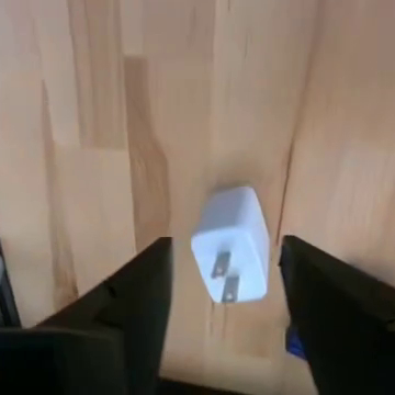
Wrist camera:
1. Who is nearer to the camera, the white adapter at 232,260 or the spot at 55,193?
The white adapter at 232,260
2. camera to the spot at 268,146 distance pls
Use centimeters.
Roughly 17.8 cm
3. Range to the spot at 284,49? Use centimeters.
Roughly 15.7 cm
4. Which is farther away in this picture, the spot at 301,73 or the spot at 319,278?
The spot at 301,73
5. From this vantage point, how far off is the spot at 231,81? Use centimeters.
Roughly 16.8 cm
